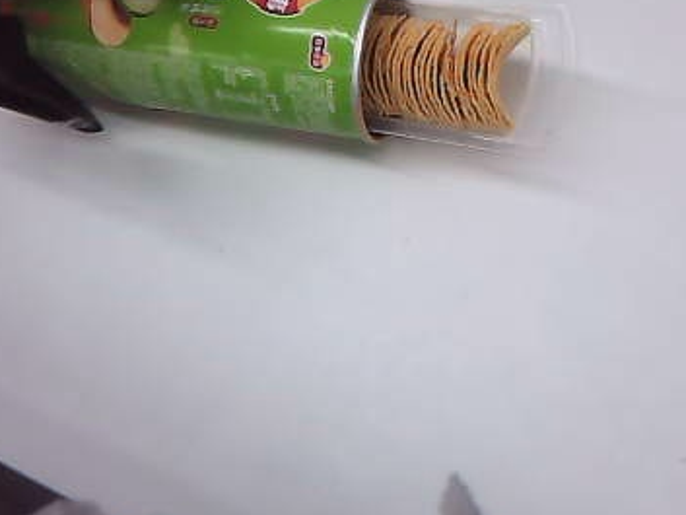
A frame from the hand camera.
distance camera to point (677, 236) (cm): 34.5
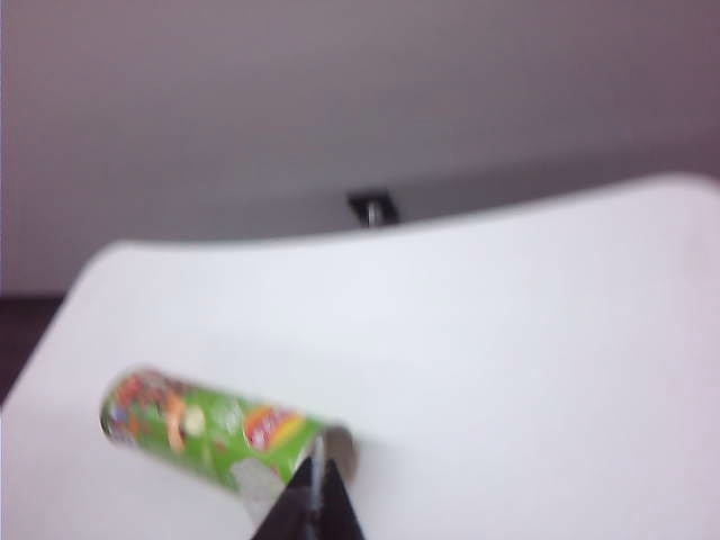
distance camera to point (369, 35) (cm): 70.8
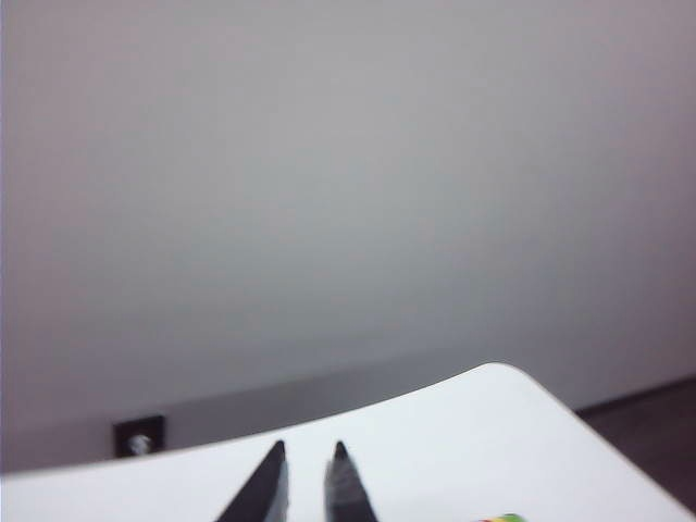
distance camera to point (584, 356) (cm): 150.3
